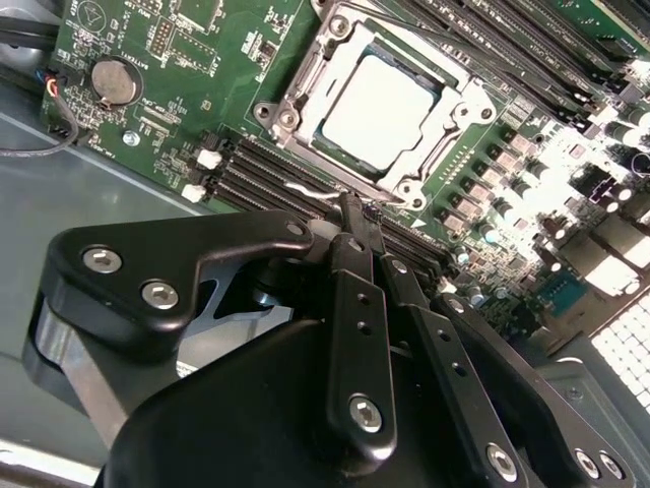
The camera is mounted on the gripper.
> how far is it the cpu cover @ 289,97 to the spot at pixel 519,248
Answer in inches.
6.1 inches
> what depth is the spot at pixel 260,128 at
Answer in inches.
7.9 inches
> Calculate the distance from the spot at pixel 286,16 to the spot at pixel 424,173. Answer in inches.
3.9 inches
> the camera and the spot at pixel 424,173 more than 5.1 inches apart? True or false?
true
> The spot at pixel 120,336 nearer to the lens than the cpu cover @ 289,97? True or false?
true
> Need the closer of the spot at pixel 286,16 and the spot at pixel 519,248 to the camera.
the spot at pixel 286,16
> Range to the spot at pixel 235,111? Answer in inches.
7.8 inches
